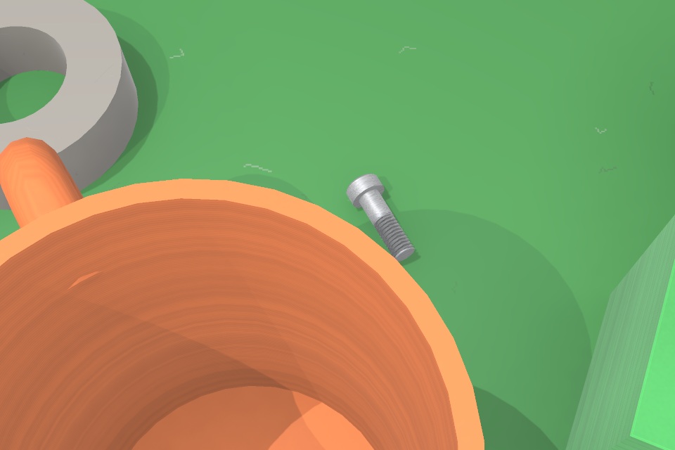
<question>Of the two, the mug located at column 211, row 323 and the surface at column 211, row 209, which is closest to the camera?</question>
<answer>That's the surface at column 211, row 209.</answer>
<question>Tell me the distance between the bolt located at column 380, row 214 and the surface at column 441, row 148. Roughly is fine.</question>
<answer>3 cm or so.</answer>
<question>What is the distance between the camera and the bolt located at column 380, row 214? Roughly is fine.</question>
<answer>20 cm from the camera.</answer>
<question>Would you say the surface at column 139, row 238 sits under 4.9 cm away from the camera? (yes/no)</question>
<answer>No</answer>
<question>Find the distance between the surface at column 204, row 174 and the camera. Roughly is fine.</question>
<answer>The camera is 21 cm from the surface at column 204, row 174.</answer>
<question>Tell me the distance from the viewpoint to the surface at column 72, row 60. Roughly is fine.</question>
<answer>Looks like 21 cm.</answer>
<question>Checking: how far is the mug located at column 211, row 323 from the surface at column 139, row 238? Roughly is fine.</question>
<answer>Best guess: 4 cm.</answer>
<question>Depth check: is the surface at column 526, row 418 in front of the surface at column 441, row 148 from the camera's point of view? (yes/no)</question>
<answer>Yes</answer>
